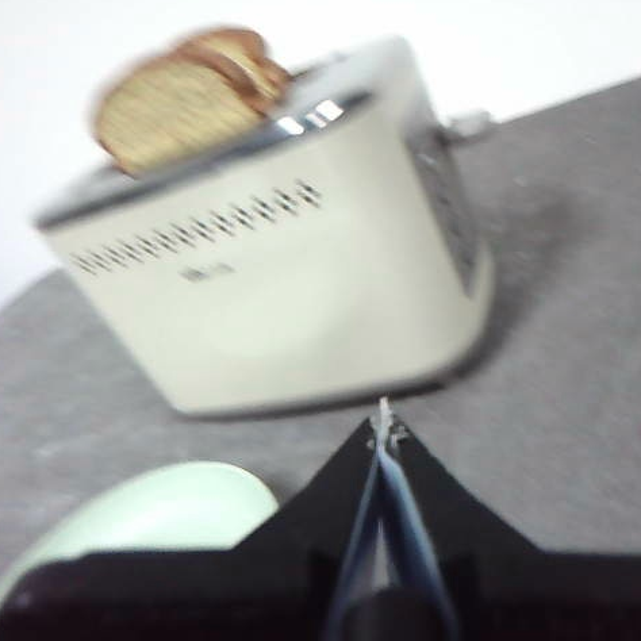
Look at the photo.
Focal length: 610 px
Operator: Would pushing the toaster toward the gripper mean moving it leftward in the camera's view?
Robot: No
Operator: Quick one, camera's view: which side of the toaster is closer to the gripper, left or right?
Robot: Right
